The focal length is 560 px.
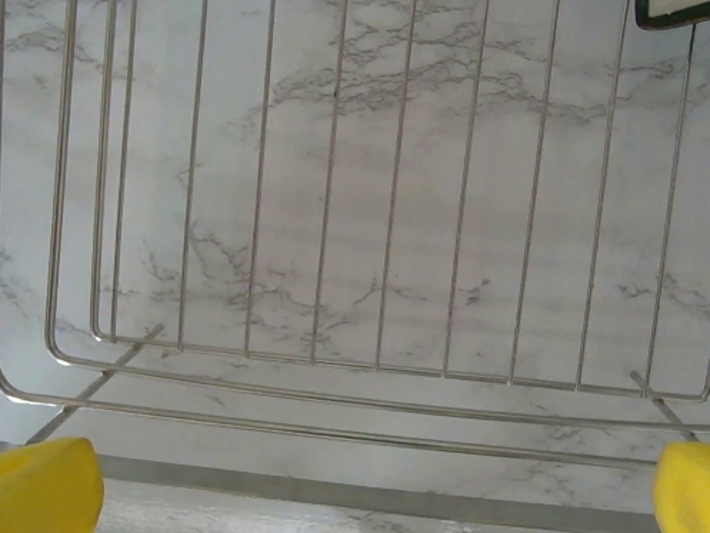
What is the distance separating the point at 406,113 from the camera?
10.47 inches

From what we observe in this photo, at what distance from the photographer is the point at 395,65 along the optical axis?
0.866 feet

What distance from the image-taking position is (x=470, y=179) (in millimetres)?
267

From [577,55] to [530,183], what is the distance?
0.064 m

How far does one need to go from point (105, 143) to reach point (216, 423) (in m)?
0.155

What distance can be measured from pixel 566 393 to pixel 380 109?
166mm

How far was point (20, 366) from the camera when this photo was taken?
290 mm

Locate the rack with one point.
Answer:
(345, 376)

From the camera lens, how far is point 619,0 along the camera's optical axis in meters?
0.255

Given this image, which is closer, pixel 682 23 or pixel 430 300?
pixel 682 23

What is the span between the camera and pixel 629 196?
0.864 feet

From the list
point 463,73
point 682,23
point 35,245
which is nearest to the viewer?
point 682,23

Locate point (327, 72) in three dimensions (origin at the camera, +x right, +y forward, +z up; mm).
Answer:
(-13, 266, 93)

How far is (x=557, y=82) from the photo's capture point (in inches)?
10.25

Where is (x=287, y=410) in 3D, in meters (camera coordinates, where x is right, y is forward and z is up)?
(-0.033, 0.284, -0.072)

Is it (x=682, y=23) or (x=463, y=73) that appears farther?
(x=463, y=73)

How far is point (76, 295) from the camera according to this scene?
11.19 inches

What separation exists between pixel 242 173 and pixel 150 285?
7.2 centimetres
